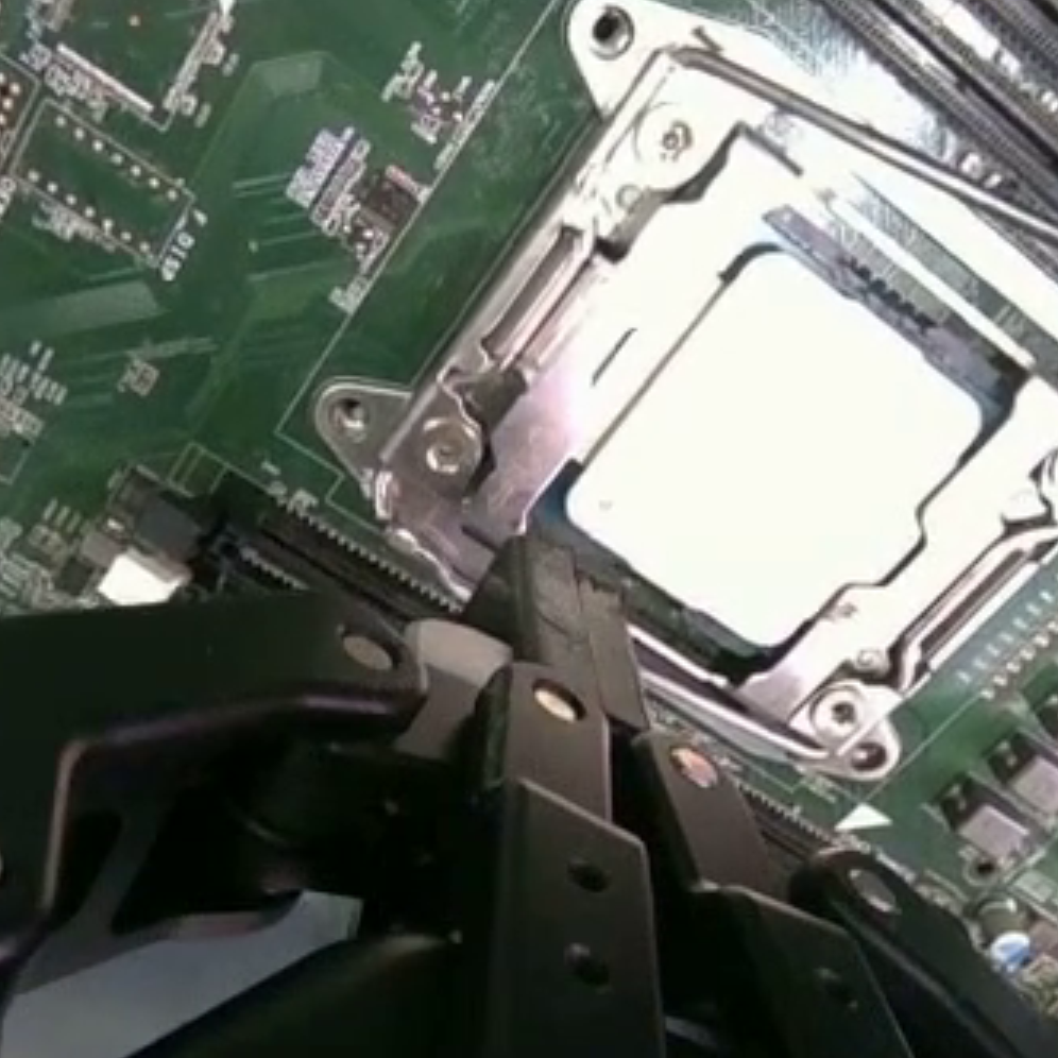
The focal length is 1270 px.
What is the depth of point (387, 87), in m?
0.150
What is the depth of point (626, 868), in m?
0.096
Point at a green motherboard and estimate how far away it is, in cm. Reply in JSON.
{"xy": [129, 278], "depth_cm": 16.2}
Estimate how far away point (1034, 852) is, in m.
0.206
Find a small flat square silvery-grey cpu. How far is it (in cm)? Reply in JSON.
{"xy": [779, 450], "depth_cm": 16.4}
